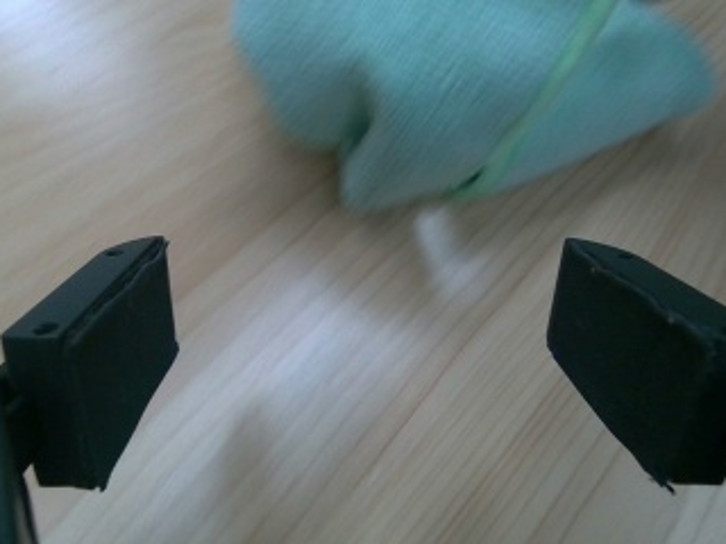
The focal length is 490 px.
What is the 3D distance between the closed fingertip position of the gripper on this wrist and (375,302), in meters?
0.051

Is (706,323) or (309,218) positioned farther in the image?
(309,218)

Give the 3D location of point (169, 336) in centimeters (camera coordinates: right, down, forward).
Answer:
(-3.9, 1.3, 9.6)

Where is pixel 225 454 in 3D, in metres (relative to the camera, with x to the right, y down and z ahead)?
(-0.038, 0.050, 0.132)

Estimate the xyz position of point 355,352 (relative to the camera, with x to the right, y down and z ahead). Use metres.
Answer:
(-0.003, 0.024, 0.148)

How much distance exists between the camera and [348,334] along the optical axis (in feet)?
0.496

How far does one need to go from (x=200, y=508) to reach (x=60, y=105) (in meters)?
0.164

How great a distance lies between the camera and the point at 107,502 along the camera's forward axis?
0.124 metres

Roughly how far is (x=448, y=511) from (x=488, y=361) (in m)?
0.044

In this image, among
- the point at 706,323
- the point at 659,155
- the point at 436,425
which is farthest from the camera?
the point at 659,155

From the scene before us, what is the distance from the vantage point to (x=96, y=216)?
16.6cm

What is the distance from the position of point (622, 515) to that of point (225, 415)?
109 millimetres

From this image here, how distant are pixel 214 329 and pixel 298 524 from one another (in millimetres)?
60

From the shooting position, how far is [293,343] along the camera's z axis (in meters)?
0.148

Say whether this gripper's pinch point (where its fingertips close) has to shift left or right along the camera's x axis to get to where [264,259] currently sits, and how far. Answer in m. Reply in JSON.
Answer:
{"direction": "left", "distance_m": 0.031}

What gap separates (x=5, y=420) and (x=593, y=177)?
0.190 m

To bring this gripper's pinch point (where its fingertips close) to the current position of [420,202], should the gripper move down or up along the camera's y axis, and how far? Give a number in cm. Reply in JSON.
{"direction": "up", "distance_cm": 2.0}

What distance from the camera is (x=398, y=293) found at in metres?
0.159

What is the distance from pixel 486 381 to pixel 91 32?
0.220 meters

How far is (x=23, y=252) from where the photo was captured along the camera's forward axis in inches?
6.19

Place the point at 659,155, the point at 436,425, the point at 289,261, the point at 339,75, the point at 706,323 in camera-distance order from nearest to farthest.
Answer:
the point at 706,323
the point at 339,75
the point at 436,425
the point at 289,261
the point at 659,155

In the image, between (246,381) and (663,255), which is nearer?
(246,381)

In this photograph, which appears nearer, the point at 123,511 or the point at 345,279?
the point at 123,511

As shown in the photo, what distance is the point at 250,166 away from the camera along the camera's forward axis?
180 millimetres

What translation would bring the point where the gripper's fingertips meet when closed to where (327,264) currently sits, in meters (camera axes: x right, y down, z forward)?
(-0.009, 0.002, 0.054)

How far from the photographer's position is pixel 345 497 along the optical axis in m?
0.130

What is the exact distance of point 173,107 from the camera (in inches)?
7.55
